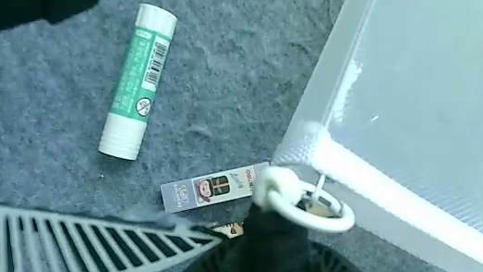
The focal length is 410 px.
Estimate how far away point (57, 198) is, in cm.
23.6
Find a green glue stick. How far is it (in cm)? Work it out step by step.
Pixel: (137, 81)
Edge pixels: (116, 156), (160, 7)
Size in pixels = √((160 − 116)² + (156 − 7)²) = 155 px
Physical size ≈ 8.3 cm
Depth = focal length × physical size ÷ size in pixels = 410 × 8.3 ÷ 155 = 22.0 cm
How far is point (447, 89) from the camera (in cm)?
24.8
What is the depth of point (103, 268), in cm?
9.6
